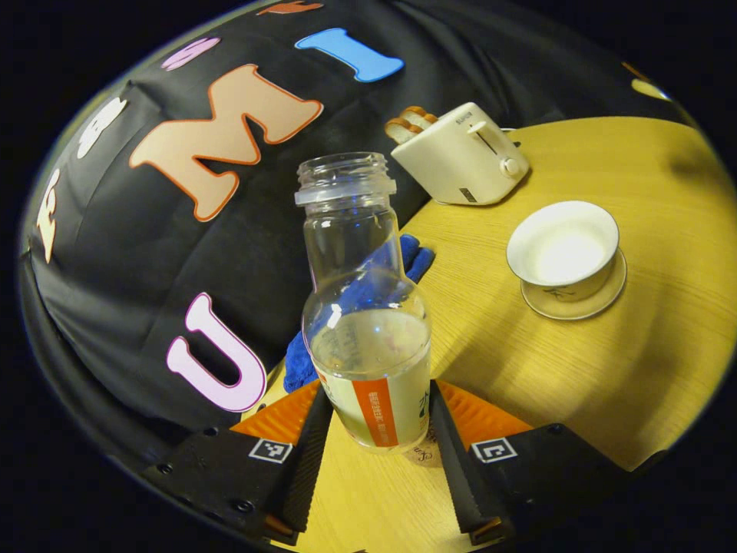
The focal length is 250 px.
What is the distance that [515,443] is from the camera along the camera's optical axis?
5.3cm

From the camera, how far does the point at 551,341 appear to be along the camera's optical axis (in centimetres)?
14.4

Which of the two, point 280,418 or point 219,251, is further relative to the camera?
point 219,251

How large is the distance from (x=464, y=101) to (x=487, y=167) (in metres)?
0.332

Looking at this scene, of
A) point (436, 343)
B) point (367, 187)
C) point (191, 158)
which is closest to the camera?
point (367, 187)

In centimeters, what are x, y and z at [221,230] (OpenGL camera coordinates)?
(-30.3, 10.7, -43.4)

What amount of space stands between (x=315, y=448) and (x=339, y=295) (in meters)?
0.078

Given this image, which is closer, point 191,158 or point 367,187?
point 367,187

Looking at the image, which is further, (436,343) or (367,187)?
(436,343)

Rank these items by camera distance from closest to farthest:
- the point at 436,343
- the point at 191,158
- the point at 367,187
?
the point at 367,187 → the point at 436,343 → the point at 191,158

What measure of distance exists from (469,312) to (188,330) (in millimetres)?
611

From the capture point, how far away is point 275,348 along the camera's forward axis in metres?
0.552

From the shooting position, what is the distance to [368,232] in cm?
8.2

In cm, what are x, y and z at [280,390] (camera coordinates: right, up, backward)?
(-19.0, -27.3, -44.7)

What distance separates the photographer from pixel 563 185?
22.8 centimetres

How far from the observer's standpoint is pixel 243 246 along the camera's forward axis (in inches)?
18.13

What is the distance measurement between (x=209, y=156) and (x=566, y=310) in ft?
1.993

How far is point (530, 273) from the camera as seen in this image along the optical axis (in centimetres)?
14.5

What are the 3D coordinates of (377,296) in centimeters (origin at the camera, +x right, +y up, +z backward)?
(0.3, -0.8, -8.7)

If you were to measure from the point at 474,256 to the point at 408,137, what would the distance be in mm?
246

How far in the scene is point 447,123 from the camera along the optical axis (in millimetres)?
252

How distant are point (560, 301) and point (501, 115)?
2.032 feet

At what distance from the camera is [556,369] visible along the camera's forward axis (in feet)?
0.411
